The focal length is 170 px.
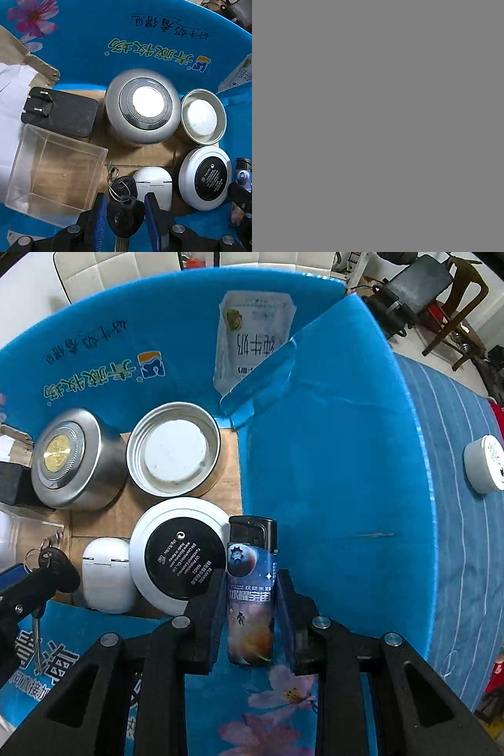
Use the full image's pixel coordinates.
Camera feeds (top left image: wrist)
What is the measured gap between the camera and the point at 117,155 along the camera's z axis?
17.3 cm

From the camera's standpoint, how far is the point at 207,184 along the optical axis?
0.152m

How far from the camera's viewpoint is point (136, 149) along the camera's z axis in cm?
17.9

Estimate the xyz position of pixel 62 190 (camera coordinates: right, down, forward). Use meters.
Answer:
(-0.065, 0.064, 0.151)

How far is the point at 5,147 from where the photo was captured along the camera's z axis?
127mm

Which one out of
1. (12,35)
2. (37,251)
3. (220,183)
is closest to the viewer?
(37,251)

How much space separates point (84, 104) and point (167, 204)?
0.125 m

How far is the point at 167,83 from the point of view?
0.473 ft

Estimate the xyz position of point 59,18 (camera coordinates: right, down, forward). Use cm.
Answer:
(-5.3, -9.2, 10.9)

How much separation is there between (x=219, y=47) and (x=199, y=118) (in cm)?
8.2

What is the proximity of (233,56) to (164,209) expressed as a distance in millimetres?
179

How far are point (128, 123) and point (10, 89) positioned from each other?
11.6 cm

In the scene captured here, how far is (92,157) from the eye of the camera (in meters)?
0.166

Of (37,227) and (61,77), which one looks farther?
(61,77)

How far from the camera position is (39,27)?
0.112m

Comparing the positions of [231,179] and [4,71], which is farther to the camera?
[231,179]

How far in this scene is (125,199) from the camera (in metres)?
0.110
